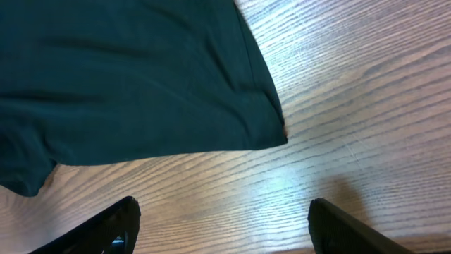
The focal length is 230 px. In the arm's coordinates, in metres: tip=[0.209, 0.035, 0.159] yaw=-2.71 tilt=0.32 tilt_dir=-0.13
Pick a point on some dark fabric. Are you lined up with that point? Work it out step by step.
Dark fabric: pixel (137, 81)
Spot straight below the gripper: (266, 120)
Gap right in the picture ≈ -0.163 m
Gap up in the picture ≈ 0.038 m
Picture right, in the arm's axes = (cos(yaw), sin(yaw)) = (cos(-2.71), sin(-2.71)) = (-0.908, -0.418)
Picture up, in the arm's axes = (-sin(yaw), cos(yaw)) = (0.418, -0.908)
Move = gap right · picture right + gap up · picture up = -0.163 · (-0.908, -0.418) + 0.038 · (0.418, -0.908) = (0.164, 0.034) m
Target = tip + move = (0.209, 0.035) + (0.164, 0.034) = (0.373, 0.069) m
Length of the move = √(0.164² + 0.034²) = 0.167 m
Lined up (within 0.02 m)? 0.167 ≥ 0.02, so no
